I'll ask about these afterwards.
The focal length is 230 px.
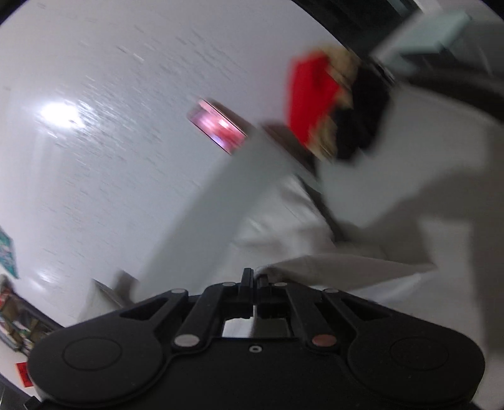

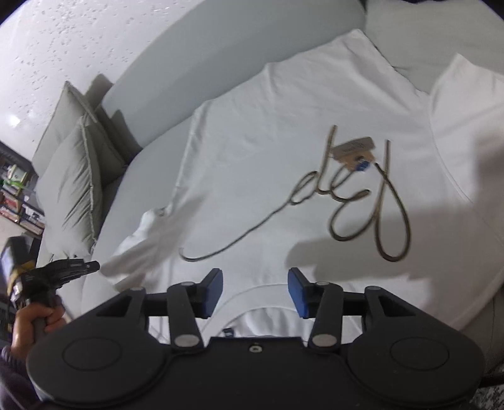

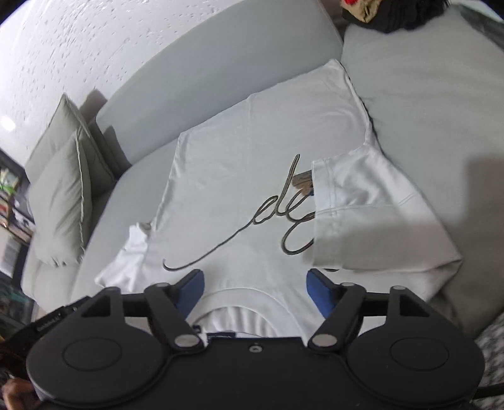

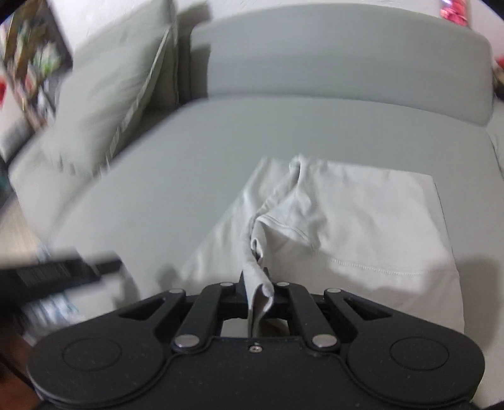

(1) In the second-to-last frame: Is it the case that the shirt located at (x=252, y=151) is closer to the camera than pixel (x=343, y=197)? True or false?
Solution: False
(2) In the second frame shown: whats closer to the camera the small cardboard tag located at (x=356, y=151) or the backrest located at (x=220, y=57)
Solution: The small cardboard tag
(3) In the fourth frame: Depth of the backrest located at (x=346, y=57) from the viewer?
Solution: 16.5 in
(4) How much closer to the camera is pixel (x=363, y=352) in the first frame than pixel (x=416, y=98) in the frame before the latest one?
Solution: 7.1 in
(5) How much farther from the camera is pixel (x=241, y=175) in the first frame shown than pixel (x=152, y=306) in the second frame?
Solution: 20.2 in
